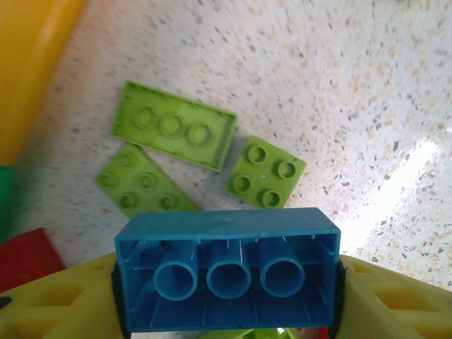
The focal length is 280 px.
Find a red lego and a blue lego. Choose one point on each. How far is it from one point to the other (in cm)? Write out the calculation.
Red lego: at (29, 257), depth ≈ 15.2 cm
Blue lego: at (217, 268), depth ≈ 8.8 cm
Difference across the image ≈ 10.8 cm
Depth difference = 15.2 − 8.8 = 6.4 cm
Straight-line distance = √(difference across the image² + depth difference²) = √(10.8² + 6.4²) = 12.6 cm
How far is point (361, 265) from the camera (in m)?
0.081
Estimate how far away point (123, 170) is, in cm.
15.3
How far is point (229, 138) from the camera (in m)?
0.145
